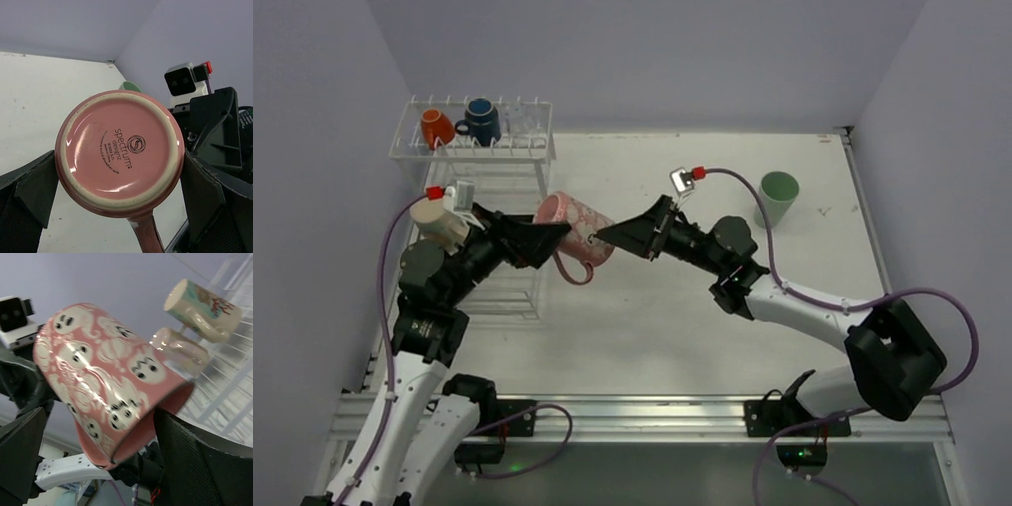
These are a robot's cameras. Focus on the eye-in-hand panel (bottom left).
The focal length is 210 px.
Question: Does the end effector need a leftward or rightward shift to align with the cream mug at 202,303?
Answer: Right

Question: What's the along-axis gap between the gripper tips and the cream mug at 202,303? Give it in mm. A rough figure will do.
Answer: ~302 millimeters

